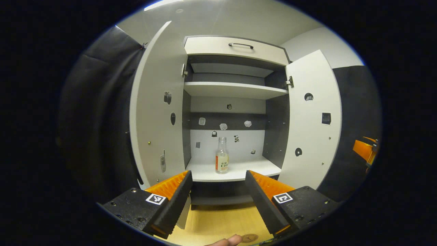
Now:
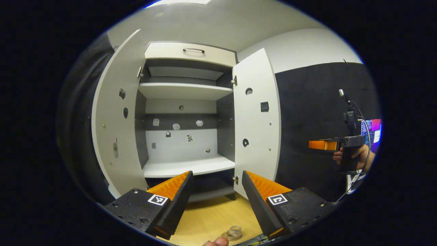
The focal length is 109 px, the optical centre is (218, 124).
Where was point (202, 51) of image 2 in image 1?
[251, 47]
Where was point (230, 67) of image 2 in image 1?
[283, 66]
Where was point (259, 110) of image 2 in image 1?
[320, 121]
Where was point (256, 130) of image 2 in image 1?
[312, 142]
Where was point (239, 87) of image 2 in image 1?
[296, 90]
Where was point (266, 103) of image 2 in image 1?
[328, 114]
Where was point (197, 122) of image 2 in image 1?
[245, 122]
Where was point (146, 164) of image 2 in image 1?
[189, 165]
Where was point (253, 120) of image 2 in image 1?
[310, 131]
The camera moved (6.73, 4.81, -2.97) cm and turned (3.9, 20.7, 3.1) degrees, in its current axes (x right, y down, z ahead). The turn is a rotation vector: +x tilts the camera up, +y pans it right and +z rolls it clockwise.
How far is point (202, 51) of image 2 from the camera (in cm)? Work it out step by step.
Same point in image 1: (251, 47)
Lens distortion: too large to triangulate
Depth ≈ 42.5 cm
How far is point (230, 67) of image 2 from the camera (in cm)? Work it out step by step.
Same point in image 1: (283, 66)
Lens distortion: too large to triangulate
Depth ≈ 52.0 cm
